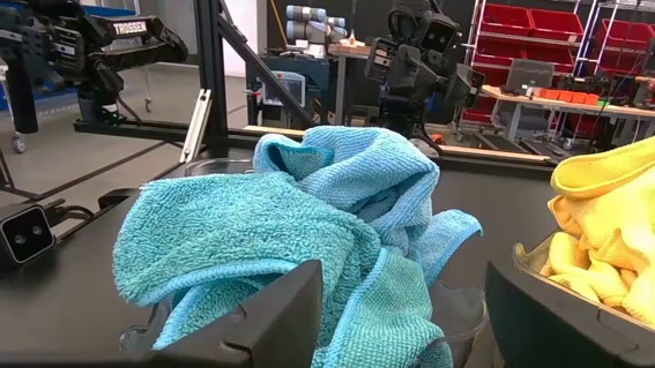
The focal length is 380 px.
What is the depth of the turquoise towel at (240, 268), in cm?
20.8
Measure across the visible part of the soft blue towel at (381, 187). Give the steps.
Actual size ≈ 12.8 cm
Edges: (304, 137), (463, 242)
Size in the image = √((463 - 304)² + (242 - 137)²) = 191 px
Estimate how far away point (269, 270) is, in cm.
17.1
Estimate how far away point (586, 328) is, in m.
0.067
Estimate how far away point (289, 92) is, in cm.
71.0
